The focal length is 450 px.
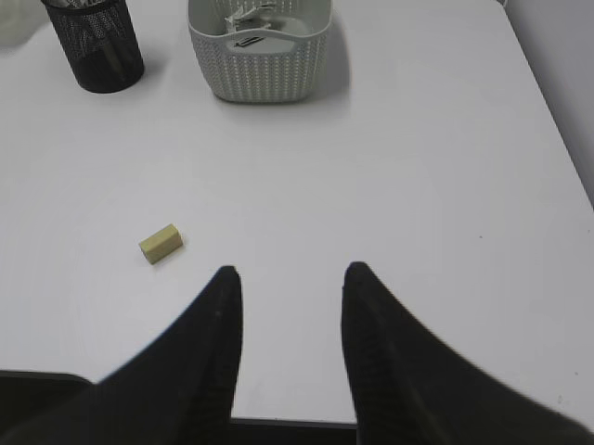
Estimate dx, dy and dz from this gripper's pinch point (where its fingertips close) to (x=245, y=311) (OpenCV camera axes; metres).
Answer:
(-0.040, 0.056, 0.232)

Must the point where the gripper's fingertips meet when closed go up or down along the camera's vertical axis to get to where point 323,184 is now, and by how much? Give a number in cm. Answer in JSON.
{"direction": "up", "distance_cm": 4.6}

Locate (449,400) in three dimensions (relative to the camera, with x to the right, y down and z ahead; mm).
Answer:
(21, 27, 64)

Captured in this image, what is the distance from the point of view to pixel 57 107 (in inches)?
19.48

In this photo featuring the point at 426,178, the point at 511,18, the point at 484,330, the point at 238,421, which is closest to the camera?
the point at 238,421

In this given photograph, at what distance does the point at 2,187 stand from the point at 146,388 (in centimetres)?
43.8

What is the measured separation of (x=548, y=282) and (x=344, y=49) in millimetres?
356

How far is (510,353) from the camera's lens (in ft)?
1.106

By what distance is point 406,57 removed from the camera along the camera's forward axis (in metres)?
0.563

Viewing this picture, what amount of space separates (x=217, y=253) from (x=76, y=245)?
0.391ft

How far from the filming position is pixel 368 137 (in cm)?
47.5

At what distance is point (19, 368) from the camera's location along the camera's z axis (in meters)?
0.324

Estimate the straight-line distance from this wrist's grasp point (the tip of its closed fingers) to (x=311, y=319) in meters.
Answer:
0.237

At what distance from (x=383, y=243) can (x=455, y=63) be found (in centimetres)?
28.7

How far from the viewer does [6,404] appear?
1.015 ft

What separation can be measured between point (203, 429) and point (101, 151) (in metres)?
0.430

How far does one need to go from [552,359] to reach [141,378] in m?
0.348

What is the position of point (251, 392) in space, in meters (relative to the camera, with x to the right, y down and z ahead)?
(-0.033, 0.129, 0.316)

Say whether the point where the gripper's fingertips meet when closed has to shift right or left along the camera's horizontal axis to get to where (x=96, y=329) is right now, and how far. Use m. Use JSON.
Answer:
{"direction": "left", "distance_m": 0.150}

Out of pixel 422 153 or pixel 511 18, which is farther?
pixel 511 18

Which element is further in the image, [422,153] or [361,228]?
[422,153]

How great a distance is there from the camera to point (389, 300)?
0.319 ft

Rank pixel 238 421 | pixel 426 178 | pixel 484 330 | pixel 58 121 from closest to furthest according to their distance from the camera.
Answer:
pixel 238 421
pixel 484 330
pixel 426 178
pixel 58 121

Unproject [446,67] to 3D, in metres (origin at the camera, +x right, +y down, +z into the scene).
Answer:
(0.178, -0.167, 0.552)

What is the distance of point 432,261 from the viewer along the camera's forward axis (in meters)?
0.383

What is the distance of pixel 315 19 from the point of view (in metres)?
0.573

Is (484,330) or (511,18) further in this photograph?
(511,18)
